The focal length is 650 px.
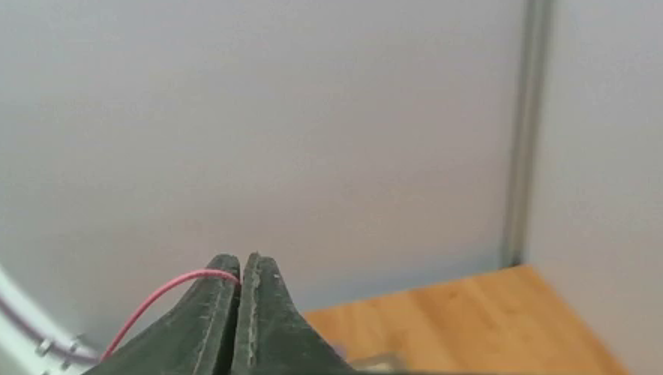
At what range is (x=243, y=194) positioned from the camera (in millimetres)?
946

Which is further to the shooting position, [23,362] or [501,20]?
[501,20]

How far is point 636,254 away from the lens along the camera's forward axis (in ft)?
2.769

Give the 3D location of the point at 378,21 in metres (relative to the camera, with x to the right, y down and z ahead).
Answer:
(0.061, -0.222, 0.876)

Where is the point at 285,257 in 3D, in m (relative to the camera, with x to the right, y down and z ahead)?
(-0.074, 0.109, 1.009)

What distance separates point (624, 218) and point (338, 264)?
0.420 metres

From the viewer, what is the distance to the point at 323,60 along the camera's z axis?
0.881 m

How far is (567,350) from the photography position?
94.2 cm

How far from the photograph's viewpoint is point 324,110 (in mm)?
918

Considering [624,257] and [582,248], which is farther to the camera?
[582,248]

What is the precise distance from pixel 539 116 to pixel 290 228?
0.408 meters

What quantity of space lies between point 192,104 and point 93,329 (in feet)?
1.341

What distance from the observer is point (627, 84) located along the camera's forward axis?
80.3 cm

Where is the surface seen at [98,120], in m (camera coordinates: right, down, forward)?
(-0.312, -0.089, 0.832)

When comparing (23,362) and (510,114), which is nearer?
(23,362)

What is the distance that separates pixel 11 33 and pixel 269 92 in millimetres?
337

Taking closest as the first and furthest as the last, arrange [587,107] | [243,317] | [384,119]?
[243,317] < [587,107] < [384,119]

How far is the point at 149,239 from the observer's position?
93.8 cm

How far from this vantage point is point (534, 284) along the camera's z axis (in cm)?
106.8

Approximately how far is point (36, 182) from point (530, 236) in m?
0.770

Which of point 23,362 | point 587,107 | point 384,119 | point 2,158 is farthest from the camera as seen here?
point 384,119

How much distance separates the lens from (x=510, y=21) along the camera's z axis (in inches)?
36.64

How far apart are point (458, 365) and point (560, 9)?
0.506 meters
